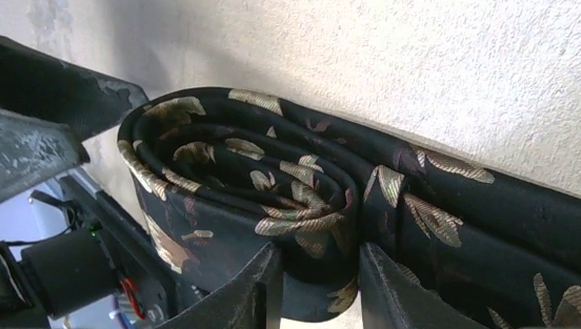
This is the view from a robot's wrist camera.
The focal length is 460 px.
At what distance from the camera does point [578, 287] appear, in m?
Approximately 0.097 metres
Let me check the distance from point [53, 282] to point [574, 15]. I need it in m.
Approximately 0.366 metres
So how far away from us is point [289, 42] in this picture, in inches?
Approximately 6.5 inches
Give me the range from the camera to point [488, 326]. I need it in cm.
Approximately 11.6 centimetres
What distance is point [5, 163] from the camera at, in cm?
Approximately 15.5 centimetres
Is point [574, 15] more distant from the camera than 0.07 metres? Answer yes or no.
Yes
